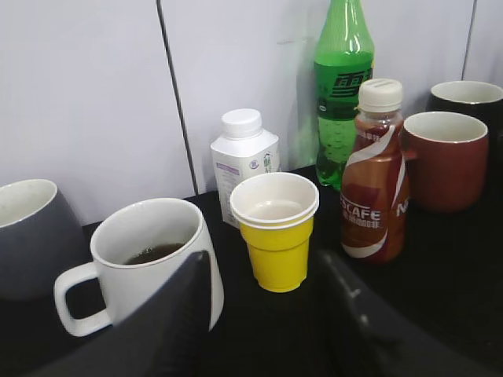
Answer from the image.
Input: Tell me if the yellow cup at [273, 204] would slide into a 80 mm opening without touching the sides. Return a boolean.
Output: True
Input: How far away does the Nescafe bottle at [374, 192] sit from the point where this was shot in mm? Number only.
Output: 307
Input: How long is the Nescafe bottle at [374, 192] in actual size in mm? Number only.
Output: 152
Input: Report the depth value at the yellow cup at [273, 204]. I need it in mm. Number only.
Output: 339
